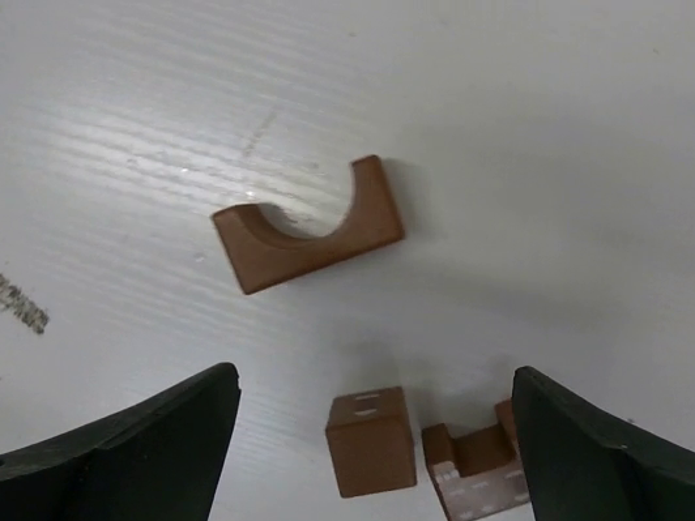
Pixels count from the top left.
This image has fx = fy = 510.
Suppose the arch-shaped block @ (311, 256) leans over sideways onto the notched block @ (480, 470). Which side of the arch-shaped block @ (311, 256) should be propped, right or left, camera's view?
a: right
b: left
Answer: a
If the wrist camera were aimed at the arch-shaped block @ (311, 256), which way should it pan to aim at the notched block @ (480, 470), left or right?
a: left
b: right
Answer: b
